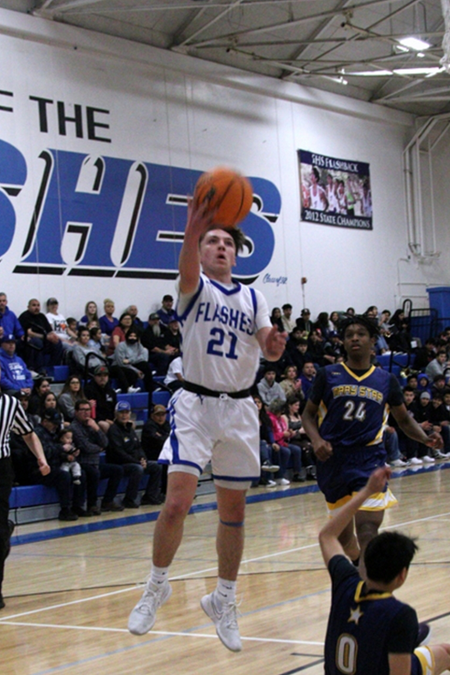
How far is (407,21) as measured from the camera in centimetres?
2152

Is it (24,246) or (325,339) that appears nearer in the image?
(24,246)

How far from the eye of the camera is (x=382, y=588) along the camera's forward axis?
4030 mm

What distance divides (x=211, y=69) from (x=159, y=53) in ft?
4.82

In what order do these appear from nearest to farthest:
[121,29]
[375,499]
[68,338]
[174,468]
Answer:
[174,468] < [375,499] < [68,338] < [121,29]

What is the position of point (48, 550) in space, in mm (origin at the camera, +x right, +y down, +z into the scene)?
(-1787, 2155, 9873)

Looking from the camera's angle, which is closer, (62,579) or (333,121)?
(62,579)

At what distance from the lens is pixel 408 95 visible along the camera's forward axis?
81.1 feet

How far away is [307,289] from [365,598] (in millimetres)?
18375

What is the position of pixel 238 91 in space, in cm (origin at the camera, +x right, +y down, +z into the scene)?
(28, -528, 2132)

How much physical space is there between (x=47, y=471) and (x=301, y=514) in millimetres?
5334

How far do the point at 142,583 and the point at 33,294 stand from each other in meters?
9.88

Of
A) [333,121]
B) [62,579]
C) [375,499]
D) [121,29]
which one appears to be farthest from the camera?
[333,121]

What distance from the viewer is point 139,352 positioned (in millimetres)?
16209

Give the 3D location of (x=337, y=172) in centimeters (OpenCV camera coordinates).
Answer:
(269, -395, 2372)

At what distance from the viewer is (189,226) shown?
4.36 meters

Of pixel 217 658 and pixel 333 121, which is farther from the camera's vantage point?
pixel 333 121

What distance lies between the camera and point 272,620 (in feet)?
19.7

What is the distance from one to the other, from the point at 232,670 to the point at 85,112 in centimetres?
1459

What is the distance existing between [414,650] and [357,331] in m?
2.26

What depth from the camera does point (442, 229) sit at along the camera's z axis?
89.2 feet

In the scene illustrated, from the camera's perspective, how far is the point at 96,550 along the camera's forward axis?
31.8ft

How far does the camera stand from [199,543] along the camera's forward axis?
9859mm
